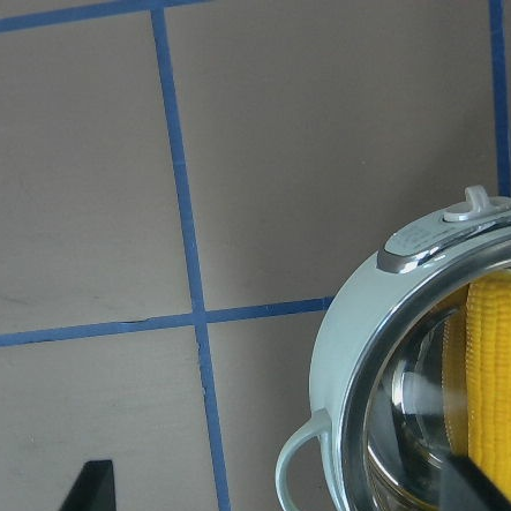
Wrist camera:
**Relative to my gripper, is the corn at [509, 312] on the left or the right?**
right

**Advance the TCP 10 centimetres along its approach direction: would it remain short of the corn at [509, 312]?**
yes

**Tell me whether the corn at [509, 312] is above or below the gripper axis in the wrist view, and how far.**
2.1 centimetres up

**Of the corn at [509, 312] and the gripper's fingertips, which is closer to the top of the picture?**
the corn at [509, 312]

